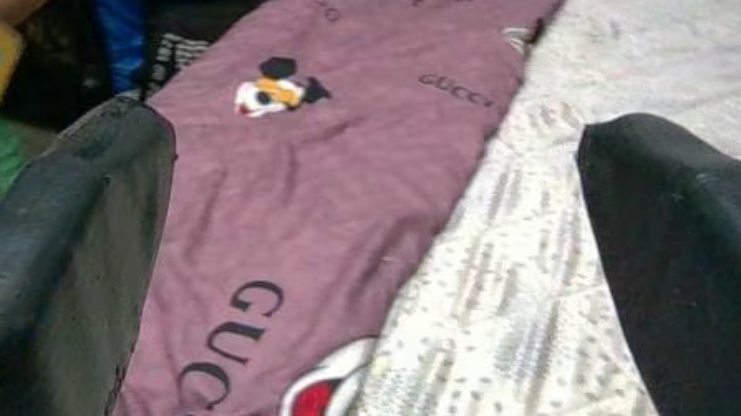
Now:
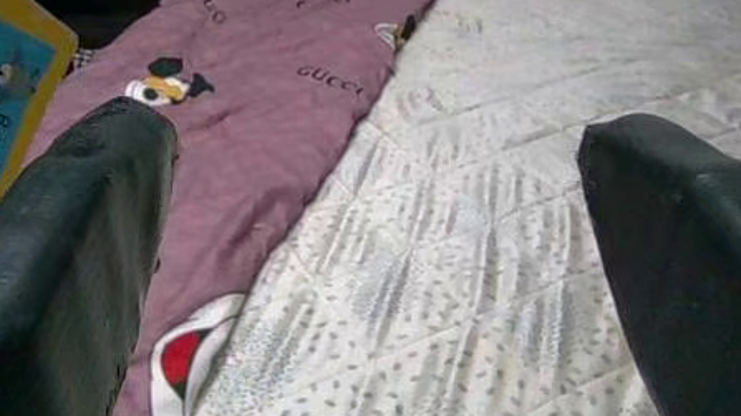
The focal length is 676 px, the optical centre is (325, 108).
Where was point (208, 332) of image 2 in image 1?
[339, 383]
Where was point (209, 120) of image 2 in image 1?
[328, 131]
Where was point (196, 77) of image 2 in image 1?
[311, 81]
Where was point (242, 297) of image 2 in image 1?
[373, 341]
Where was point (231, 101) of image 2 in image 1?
[350, 111]
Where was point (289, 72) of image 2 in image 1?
[411, 79]
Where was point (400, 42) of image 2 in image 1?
[528, 48]
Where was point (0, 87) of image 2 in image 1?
moved
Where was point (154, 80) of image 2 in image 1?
[266, 82]
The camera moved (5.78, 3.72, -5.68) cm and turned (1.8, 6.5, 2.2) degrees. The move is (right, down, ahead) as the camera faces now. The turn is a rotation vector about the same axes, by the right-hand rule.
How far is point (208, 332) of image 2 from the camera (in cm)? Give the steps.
Same point in image 1: (339, 383)
Lens distortion: small
Corrected for the turn = (339, 383) rotated by (-1.8, -6.5, -2.2) degrees = (273, 410)
Parallax in y = 410 − 332 = 78 px
Pixels from centre = 410 − 108 = 302 px
Depth = (focal length × move down − pixels from centre × move ahead) / parallax = (676 × 3.72 − 302 × (-5.68)) / 78 = (2514.72 − (-1715.36)) / 78 = 4230.08 / 78 = 54.2 cm
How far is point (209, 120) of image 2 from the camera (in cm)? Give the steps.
Same point in image 1: (328, 131)
Lens distortion: small
Corrected for the turn = (328, 131) rotated by (-1.8, -6.5, -2.2) degrees = (252, 154)
Parallax in x = 252 − 209 = 43 px
Pixels from centre = 252 − 325 = -73 px
Depth = (focal length × move right − pixels from centre × move ahead) / parallax = (676 × 5.78 − (-73) × (-5.68)) / 43 = (3907.28 − 414.64) / 43 = 3492.64 / 43 = 81.2 cm
